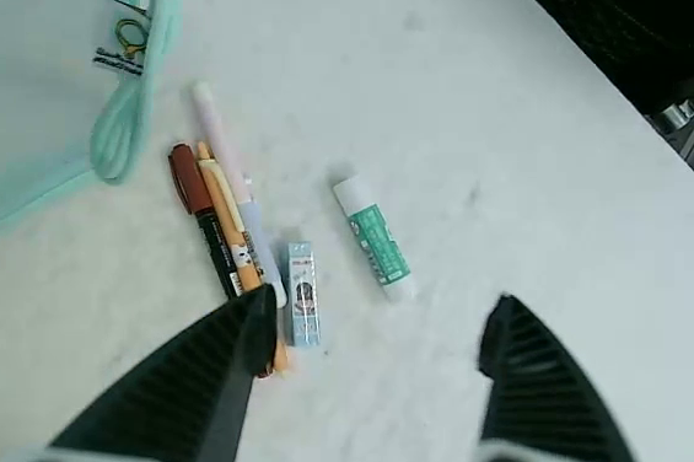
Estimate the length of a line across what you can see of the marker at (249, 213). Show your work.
Physical span ≈ 14.5 cm
Endpoints: (197, 82), (285, 304)
Span in pixels = √((285 − 197)² + (304 − 82)²) = 239 px
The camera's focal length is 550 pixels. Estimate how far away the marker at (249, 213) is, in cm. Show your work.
Depth = focal length × physical span ÷ span in pixels = 550 × 14.5 ÷ 239 = 33.4 cm
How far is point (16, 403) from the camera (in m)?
0.275
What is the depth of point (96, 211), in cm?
30.6
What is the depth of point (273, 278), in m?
0.315
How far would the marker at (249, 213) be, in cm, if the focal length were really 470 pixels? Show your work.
Depth = focal length × physical span ÷ span in pixels = 470 × 14.5 ÷ 239 = 28.5 cm
